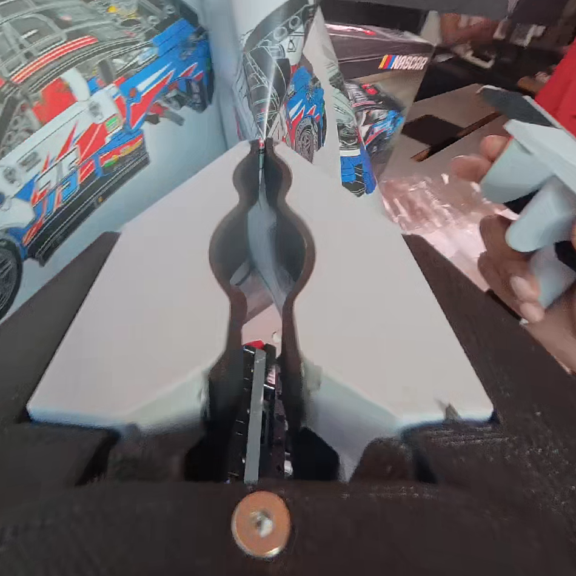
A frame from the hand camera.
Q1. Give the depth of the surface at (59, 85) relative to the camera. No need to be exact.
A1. 7 inches

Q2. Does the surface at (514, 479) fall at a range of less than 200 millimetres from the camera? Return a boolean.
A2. True

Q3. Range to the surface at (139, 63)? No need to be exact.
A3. 8 inches

